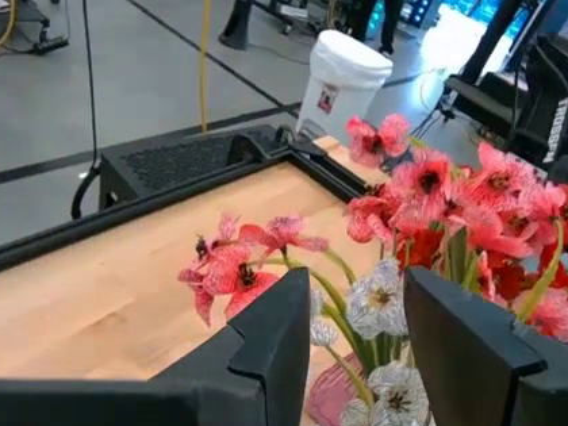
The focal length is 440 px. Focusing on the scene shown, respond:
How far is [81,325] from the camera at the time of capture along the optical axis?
48.1 centimetres

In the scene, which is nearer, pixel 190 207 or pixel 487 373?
pixel 487 373

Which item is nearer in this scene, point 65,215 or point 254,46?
point 65,215

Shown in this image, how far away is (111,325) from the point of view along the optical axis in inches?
19.35

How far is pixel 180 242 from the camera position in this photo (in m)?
0.621

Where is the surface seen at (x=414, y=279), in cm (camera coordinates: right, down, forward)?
(2.9, 1.5, 9.6)

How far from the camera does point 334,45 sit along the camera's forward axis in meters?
2.528

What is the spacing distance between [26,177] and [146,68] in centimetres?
136.7

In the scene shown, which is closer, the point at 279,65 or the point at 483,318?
the point at 483,318

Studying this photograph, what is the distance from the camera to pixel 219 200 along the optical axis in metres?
0.717

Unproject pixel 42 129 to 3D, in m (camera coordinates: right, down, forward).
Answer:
(-1.112, -0.388, 2.093)

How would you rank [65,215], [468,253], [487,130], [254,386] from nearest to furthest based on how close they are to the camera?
[254,386]
[468,253]
[487,130]
[65,215]

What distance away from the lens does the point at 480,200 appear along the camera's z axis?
0.598 ft

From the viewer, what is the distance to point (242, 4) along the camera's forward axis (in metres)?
3.577

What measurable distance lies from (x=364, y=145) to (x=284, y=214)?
1.791ft

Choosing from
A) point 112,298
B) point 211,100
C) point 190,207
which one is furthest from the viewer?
point 211,100

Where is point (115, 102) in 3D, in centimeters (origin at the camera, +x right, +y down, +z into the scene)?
(-92.7, -61.4, 248.5)

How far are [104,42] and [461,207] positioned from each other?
329.6 cm

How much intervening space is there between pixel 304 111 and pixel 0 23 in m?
1.777

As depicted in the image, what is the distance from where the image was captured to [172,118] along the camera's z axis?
8.371 feet

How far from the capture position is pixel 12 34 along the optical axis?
8.373 ft

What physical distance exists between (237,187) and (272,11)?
421.2 centimetres

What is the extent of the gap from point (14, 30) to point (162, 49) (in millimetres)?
935
